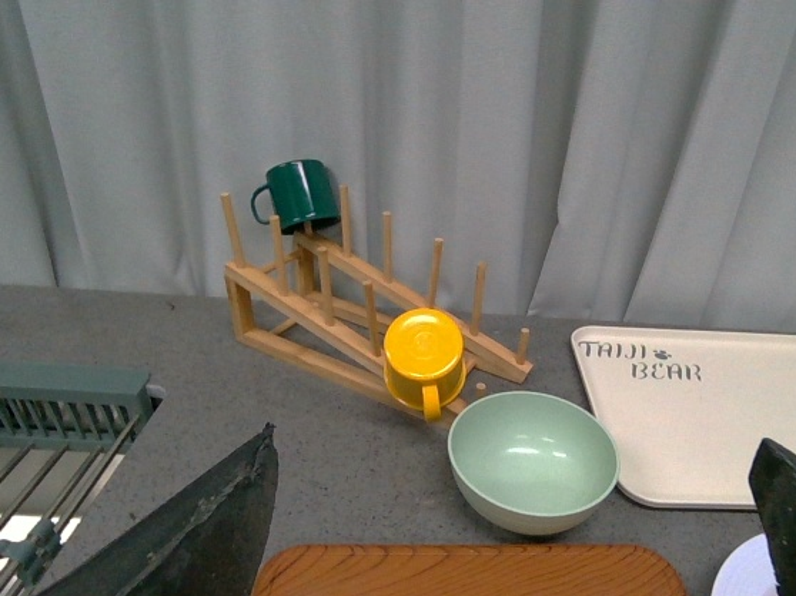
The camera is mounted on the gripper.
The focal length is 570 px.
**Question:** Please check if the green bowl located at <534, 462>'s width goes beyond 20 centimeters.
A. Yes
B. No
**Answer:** B. No

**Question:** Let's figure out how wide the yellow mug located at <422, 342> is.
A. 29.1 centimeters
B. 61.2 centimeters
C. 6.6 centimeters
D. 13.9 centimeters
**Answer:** C. 6.6 centimeters

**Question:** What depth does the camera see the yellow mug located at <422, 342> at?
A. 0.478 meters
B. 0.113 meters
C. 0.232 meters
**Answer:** A. 0.478 meters

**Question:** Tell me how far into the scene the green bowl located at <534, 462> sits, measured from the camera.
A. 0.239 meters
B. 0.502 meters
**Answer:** B. 0.502 meters

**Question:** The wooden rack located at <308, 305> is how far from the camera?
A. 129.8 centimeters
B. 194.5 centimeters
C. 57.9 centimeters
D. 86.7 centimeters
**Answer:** C. 57.9 centimeters

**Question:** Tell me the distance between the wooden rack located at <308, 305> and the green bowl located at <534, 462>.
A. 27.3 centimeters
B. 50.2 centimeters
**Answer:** A. 27.3 centimeters

